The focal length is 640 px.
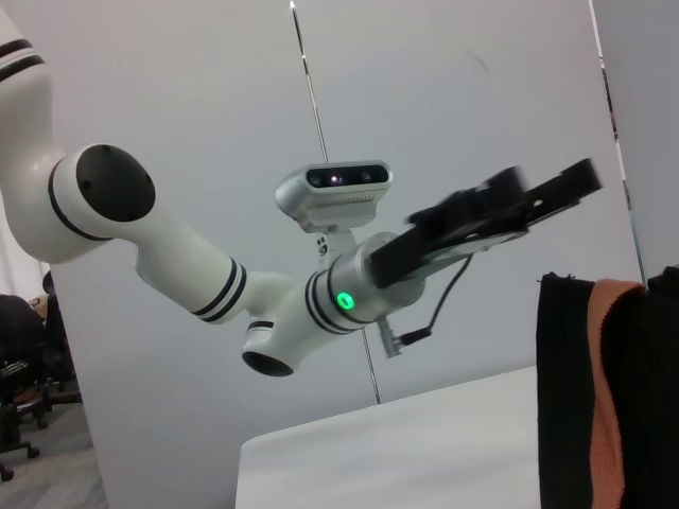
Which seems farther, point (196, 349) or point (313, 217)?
point (196, 349)

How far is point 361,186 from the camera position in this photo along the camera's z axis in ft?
1.66

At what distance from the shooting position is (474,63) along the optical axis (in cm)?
90.1

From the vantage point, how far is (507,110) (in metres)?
0.91

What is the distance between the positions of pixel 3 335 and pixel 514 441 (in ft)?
12.32

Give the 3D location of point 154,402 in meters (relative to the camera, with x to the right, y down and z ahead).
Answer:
(-0.260, 0.198, 0.874)

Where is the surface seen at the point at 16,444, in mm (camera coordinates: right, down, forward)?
(-1702, 974, 3341)

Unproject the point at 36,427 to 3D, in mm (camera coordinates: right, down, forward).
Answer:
(-1819, 1010, 3806)

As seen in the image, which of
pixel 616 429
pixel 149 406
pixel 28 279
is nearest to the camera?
pixel 616 429

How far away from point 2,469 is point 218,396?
8.591ft

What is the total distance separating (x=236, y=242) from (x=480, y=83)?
40.6 centimetres

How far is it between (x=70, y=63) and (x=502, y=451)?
2.319ft

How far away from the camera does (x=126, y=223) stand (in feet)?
1.59

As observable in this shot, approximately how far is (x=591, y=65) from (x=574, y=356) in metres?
0.69

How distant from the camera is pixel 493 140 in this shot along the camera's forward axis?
2.984 ft

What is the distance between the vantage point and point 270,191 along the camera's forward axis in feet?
2.88

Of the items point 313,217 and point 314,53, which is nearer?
point 313,217

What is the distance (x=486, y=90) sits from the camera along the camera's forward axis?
0.91m

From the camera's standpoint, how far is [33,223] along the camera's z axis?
471mm

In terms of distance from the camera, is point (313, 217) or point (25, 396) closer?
point (313, 217)

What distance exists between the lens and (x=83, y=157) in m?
0.47

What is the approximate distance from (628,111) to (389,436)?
0.55 meters

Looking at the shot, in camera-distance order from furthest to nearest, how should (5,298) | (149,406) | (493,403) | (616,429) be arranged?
(5,298), (149,406), (493,403), (616,429)
